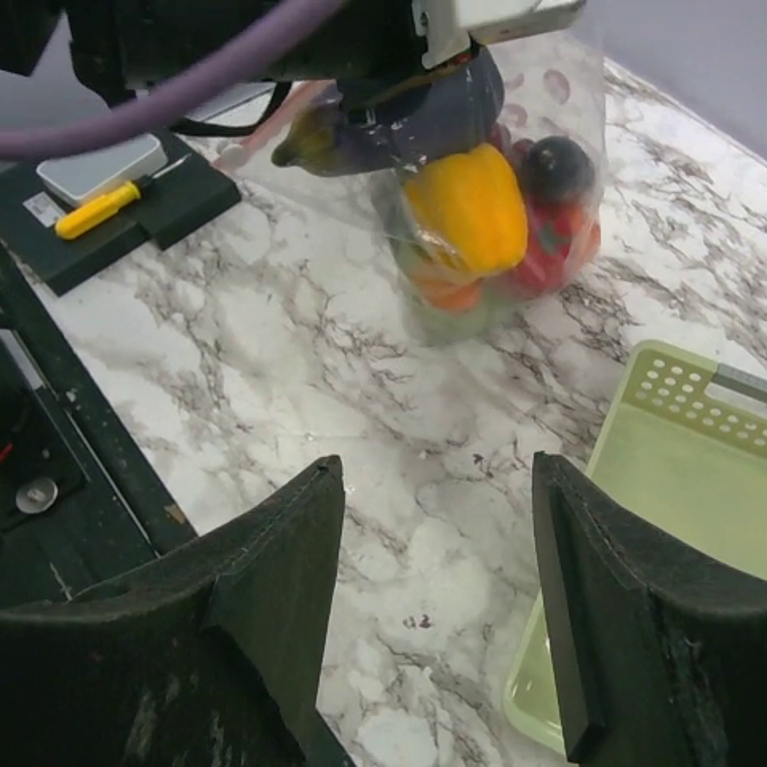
Input: If we only count the gripper's forward direction, how far is the purple toy eggplant at pixel <445, 119> from the fingertips, in cm? Just the number.
Output: 24.0
